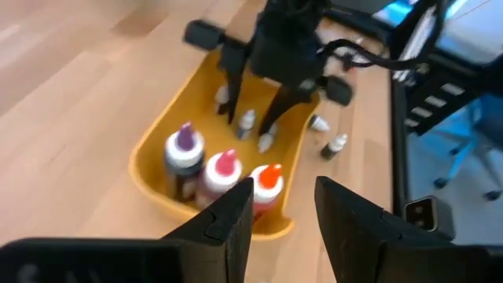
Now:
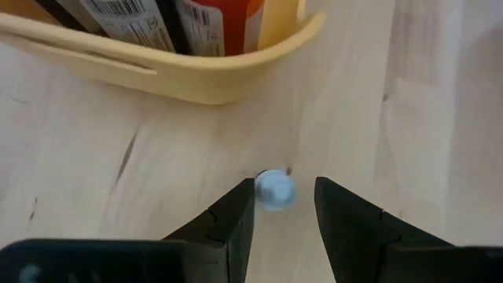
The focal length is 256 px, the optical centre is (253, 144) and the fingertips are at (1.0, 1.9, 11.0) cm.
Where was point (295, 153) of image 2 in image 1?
[272, 275]
